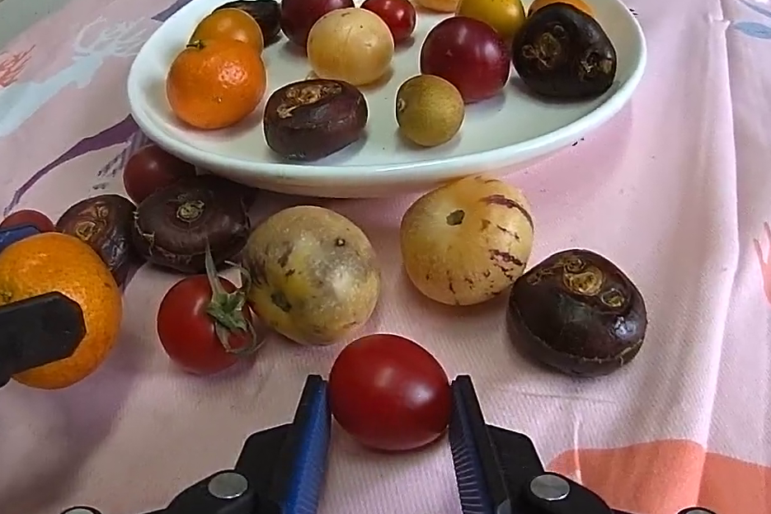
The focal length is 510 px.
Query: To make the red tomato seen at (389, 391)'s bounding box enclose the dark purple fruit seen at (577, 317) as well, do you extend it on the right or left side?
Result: Right.
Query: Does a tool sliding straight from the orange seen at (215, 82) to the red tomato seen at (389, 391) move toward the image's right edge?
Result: Yes.
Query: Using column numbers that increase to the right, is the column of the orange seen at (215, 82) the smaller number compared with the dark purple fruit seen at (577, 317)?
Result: Yes.
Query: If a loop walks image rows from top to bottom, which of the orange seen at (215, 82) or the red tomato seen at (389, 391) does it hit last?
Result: The red tomato.
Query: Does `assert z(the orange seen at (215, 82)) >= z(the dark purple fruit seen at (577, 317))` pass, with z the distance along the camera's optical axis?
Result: Yes.
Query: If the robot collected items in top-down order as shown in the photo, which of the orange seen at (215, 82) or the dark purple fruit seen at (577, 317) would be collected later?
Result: The dark purple fruit.
